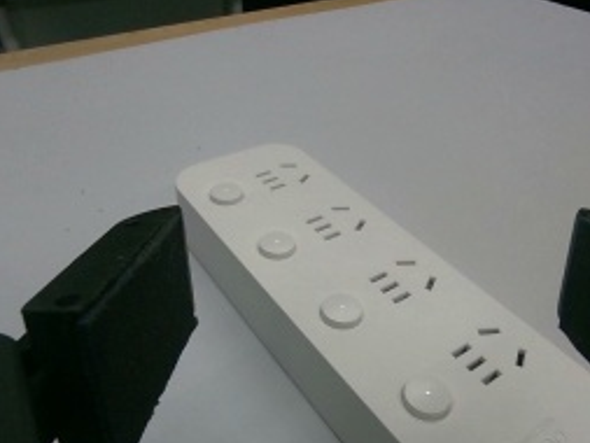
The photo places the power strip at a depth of 0.15 m.
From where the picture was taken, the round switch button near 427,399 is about 0.15 m away.
